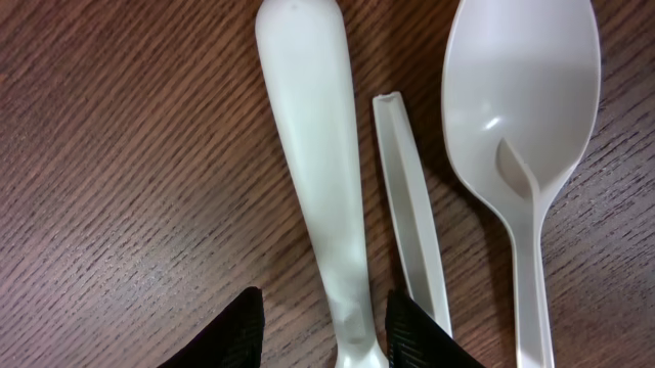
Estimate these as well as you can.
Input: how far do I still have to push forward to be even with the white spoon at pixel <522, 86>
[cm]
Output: 1.4 centimeters
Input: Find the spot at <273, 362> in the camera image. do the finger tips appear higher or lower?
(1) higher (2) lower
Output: (1) higher
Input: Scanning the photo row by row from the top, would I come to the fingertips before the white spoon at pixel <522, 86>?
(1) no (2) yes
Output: (1) no
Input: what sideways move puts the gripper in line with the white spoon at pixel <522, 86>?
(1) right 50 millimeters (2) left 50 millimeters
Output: (1) right 50 millimeters
